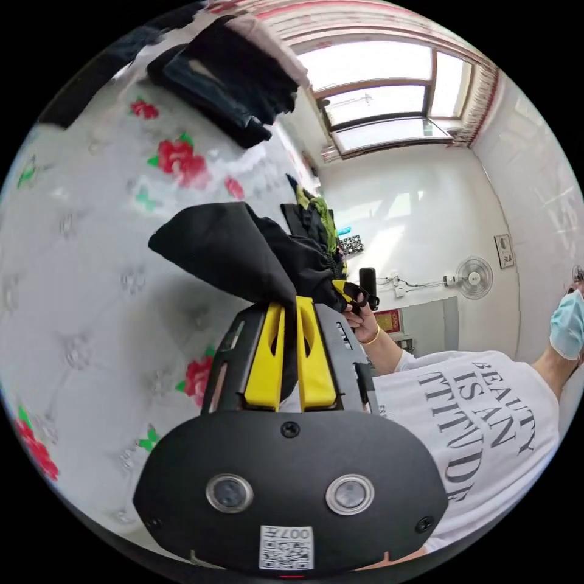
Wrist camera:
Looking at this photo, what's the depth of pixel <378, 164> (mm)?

1893mm.

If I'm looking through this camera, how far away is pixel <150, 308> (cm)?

16.8cm.

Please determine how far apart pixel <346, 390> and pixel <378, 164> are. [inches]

116.4in.

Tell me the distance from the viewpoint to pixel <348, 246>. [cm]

229.7cm.

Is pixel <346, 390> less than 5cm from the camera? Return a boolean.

False

